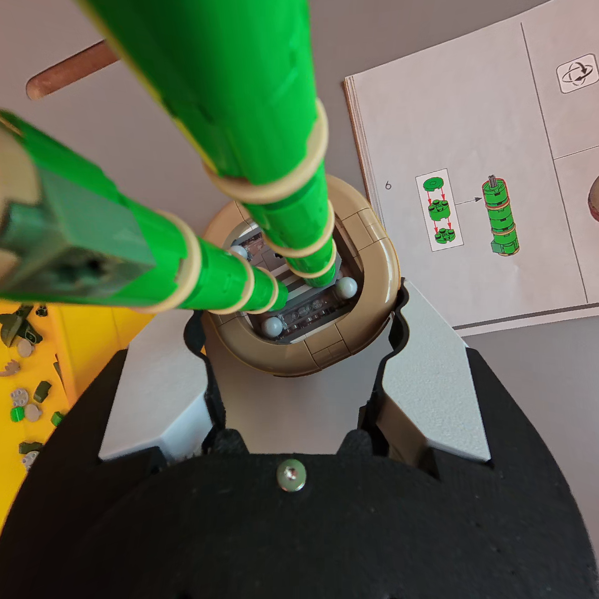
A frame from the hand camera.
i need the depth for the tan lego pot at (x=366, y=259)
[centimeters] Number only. 11.5
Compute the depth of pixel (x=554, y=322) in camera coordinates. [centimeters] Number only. 14.6
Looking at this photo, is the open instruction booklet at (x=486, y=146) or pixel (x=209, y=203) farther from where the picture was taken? pixel (x=209, y=203)
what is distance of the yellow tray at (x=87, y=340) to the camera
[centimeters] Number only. 9.7
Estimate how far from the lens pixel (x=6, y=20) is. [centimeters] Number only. 21.4
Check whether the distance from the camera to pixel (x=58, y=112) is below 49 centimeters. Yes.
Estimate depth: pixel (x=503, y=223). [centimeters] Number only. 14.8
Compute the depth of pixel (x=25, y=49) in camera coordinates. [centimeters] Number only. 21.1
